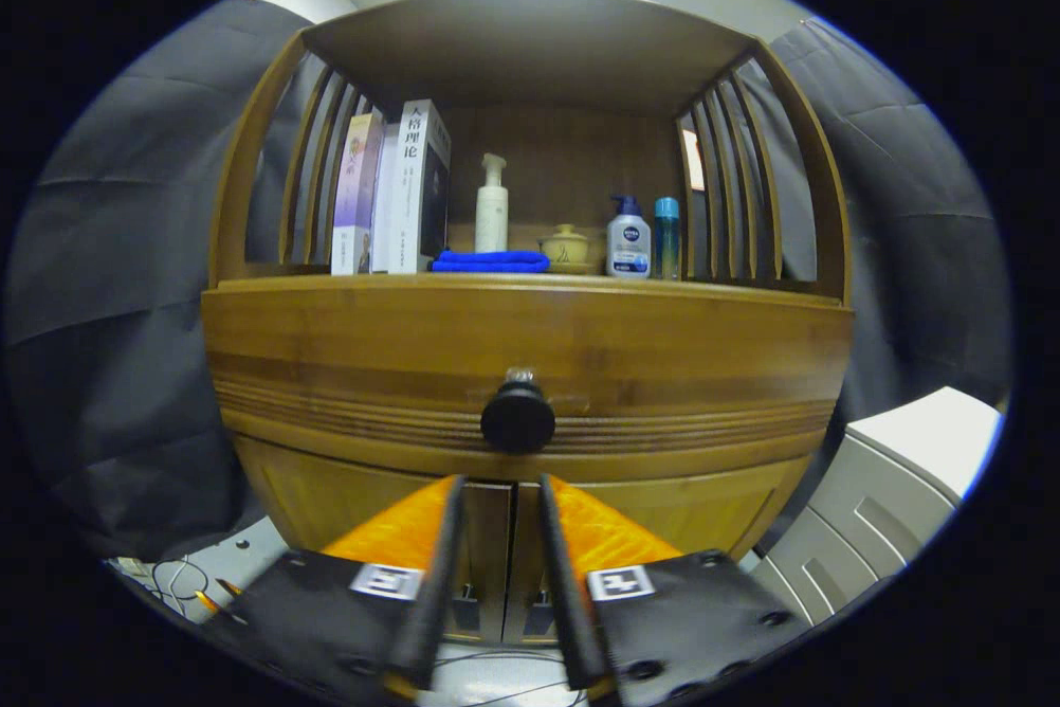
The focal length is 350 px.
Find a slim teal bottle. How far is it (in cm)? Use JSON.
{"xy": [664, 209], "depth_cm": 41.8}
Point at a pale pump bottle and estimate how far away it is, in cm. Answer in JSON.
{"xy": [490, 203], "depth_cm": 41.6}
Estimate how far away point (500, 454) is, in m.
0.21
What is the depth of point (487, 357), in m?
0.20
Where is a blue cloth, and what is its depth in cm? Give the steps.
Position in the image: (457, 261)
Opposite edges: (434, 261), (549, 261)
Size in pixels = 549 − 434 = 115 px
Actual size ≈ 13.0 cm
Distance = focal length × actual size / size in pixels = 350 × 13.0 / 115 = 39.6 cm
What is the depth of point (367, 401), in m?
0.21
